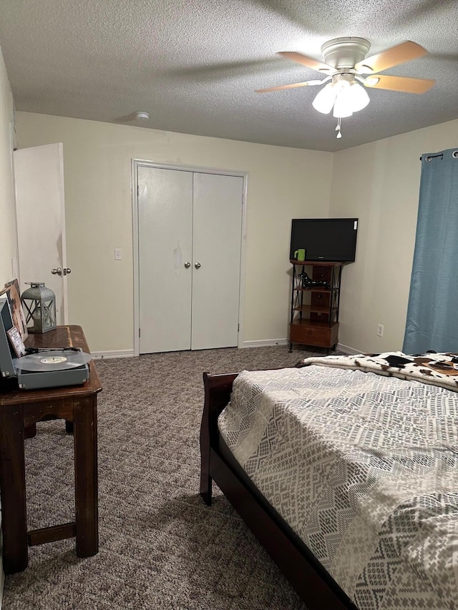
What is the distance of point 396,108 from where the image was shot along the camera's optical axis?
315 centimetres

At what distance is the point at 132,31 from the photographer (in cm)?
212

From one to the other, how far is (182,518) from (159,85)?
2728 mm

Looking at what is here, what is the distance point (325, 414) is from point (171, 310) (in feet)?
10.4

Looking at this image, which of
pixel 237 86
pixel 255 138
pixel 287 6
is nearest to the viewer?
pixel 287 6

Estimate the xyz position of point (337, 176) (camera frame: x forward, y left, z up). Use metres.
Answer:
(4.80, -1.28, 1.52)

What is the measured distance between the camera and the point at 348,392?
5.46 ft

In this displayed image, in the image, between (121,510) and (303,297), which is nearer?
(121,510)

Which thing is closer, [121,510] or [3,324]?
[3,324]

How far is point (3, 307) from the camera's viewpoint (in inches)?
69.6

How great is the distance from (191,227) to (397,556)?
3823mm

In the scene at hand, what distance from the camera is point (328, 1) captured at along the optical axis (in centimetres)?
180

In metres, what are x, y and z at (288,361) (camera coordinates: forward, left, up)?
(4.31, -0.63, -0.60)

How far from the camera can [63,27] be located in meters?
2.10

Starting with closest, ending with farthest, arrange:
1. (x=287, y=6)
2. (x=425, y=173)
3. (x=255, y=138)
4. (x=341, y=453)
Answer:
1. (x=341, y=453)
2. (x=287, y=6)
3. (x=425, y=173)
4. (x=255, y=138)

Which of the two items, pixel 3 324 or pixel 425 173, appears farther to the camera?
pixel 425 173

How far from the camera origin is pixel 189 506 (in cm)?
193

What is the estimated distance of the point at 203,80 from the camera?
2.73 meters

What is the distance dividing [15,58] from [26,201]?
3.06 feet

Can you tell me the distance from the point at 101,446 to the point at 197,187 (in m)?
2.87

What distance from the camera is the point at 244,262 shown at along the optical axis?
4.67 m

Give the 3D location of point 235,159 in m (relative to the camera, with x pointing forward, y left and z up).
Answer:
(4.44, -0.07, 1.60)

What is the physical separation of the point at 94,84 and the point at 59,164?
0.62m
